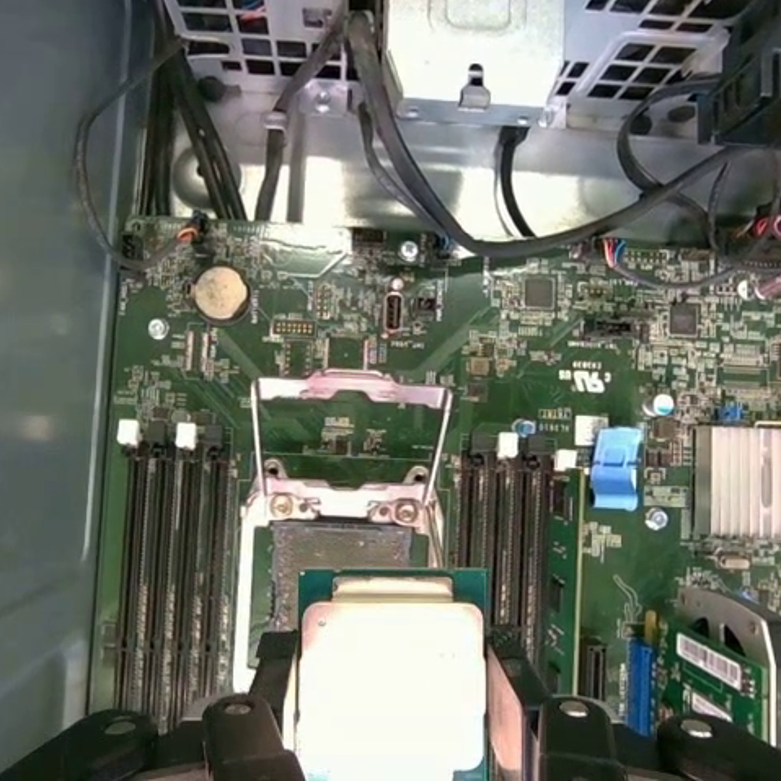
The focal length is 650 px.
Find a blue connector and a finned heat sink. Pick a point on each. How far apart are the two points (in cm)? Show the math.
Blue connector: at (615, 465), depth ≈ 24.5 cm
Finned heat sink: at (768, 481), depth ≈ 23.9 cm
Gap in the image plane ≈ 5.5 cm
Depth gap = 24.5 - 23.9 = 0.6 cm
Total distance = √(gap in the image plane² + depth gap²) = √(5.5² + 0.6²) = 5.5 cm
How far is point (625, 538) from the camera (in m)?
0.25
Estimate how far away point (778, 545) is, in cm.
24.8
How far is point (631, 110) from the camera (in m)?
0.27
